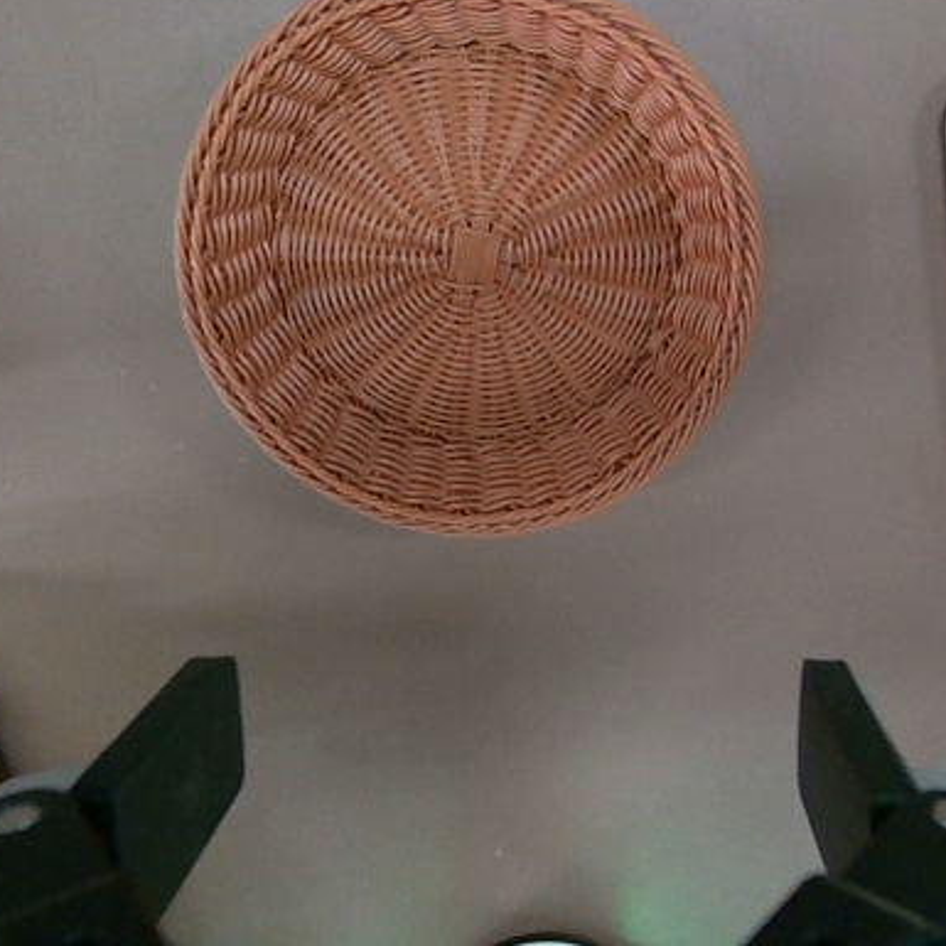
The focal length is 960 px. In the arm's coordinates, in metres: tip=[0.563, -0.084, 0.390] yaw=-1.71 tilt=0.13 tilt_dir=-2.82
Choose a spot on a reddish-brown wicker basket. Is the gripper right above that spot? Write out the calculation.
Reddish-brown wicker basket: at (473, 244)
Going straight down, the gripper lands at: (533, 277)
Gap right in the picture ≈ -0.032 m
Gap up in the picture ≈ 0.019 m
Picture right, in the arm's axes = (cos(yaw), sin(yaw)) = (cos(-1.71), sin(-1.71)) = (-0.139, -0.990)
Picture up, in the arm's axes = (-sin(yaw), cos(yaw)) = (0.990, -0.139)
Move = gap right × picture right + gap up × picture up = -0.032 × (-0.139, -0.990) + 0.019 × (0.990, -0.139) = (0.023, 0.029) m
Target = tip + move = (0.563, -0.084) + (0.023, 0.029) = (0.586, -0.055) m
Length of the move = √(0.023² + 0.029²) = 0.037 m
Lined up (within 0.02 m)? 0.037 ≥ 0.02, so no
